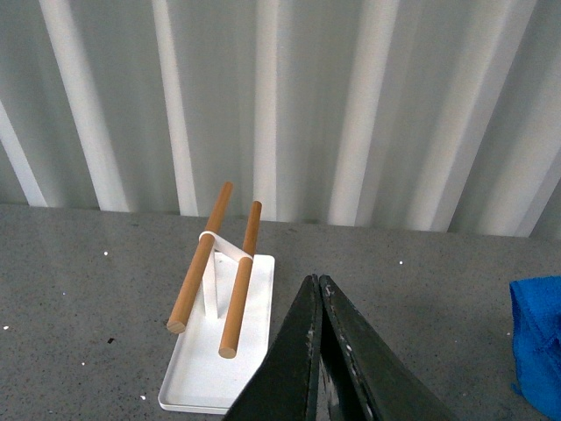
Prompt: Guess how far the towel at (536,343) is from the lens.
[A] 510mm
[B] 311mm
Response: [B]

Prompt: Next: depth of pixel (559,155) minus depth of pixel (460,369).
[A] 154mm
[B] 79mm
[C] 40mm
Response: [A]

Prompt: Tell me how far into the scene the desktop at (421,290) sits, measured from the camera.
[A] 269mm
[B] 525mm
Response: [B]

